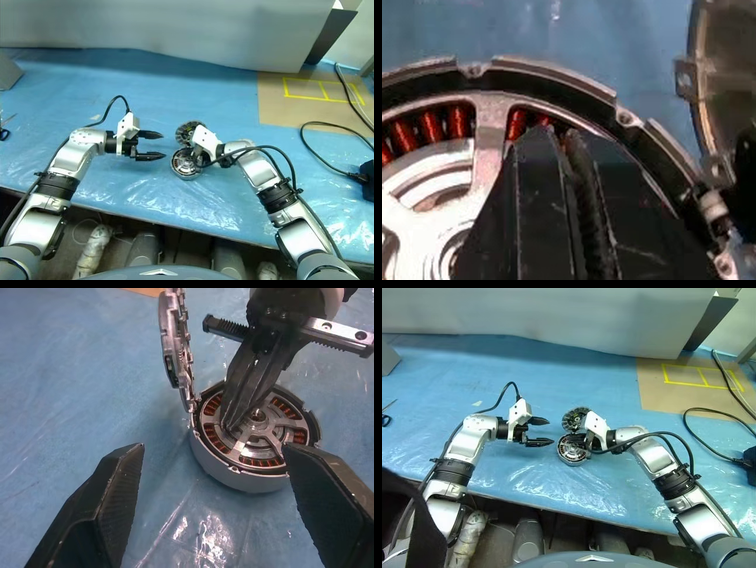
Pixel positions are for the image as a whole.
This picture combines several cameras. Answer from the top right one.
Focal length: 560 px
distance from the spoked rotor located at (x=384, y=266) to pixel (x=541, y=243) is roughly 0.05 m
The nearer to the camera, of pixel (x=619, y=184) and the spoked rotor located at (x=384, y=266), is pixel (x=619, y=184).
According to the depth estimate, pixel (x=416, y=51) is 0.16 m from the camera.
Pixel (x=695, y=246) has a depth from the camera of 0.07 m.
